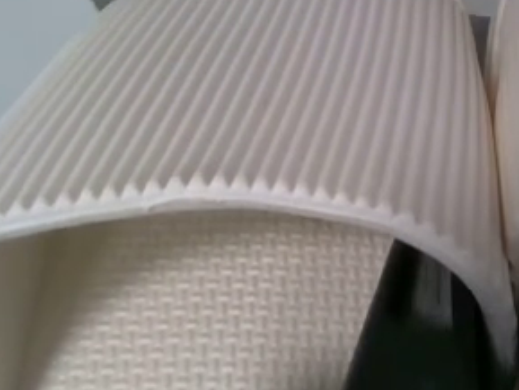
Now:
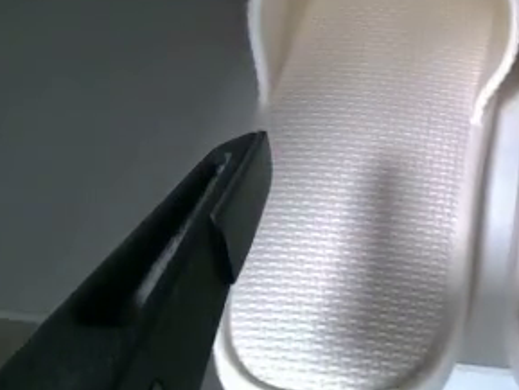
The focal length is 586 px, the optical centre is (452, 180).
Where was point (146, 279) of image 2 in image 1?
on the gripper
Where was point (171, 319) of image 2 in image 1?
on the gripper
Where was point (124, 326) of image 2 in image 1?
on the gripper
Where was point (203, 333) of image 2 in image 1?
on the gripper
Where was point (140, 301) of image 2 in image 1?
on the gripper
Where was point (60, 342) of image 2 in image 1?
on the gripper
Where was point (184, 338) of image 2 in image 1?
on the gripper
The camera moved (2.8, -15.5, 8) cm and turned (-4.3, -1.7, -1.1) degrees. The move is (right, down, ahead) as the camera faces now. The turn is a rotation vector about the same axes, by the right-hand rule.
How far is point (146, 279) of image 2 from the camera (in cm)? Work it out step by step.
Same point in image 1: it moves with the camera, so can't triangulate
Depth by eye ≈ 8.1 cm
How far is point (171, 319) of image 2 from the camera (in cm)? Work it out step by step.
Same point in image 1: it moves with the camera, so can't triangulate
Depth by eye ≈ 8.0 cm
